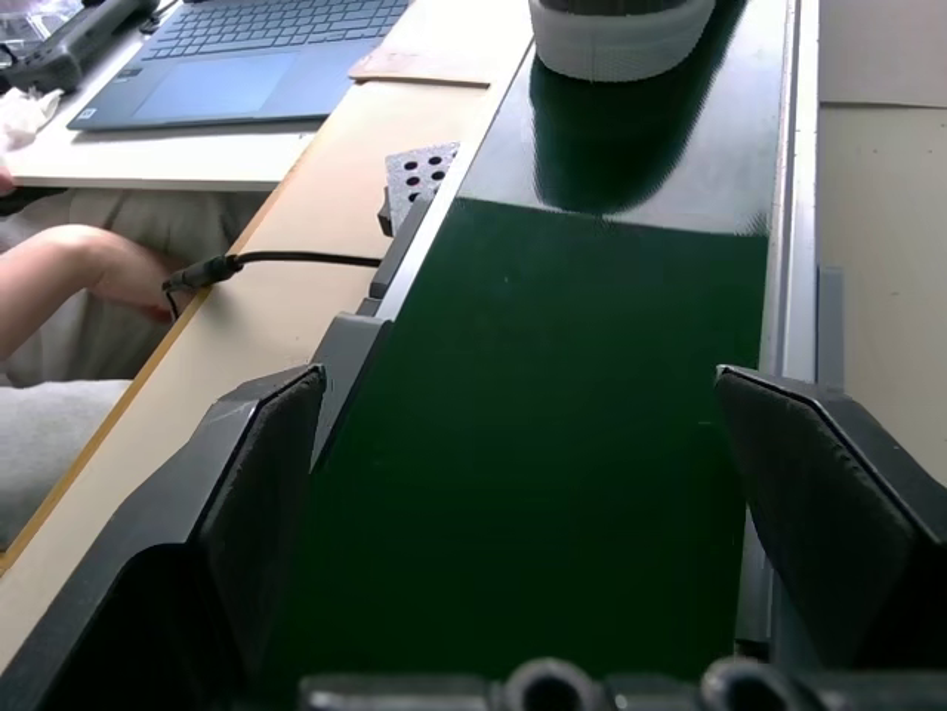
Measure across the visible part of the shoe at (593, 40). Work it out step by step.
Real size: about 5.4 cm
Edge pixels: (536, 40), (697, 40)
Size in the image = 697 - 536 = 161 px
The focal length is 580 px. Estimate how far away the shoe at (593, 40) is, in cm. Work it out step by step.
Distance = focal length * real size / size in the image = 580 * 5.4 / 161 = 19.5 cm
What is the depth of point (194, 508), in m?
0.06
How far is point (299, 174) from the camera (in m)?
0.28
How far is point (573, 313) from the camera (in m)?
0.14
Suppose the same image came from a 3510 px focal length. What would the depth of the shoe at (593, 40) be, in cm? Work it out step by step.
Distance = focal length * real size / size in the image = 3510 * 5.4 / 161 = 117.7 cm
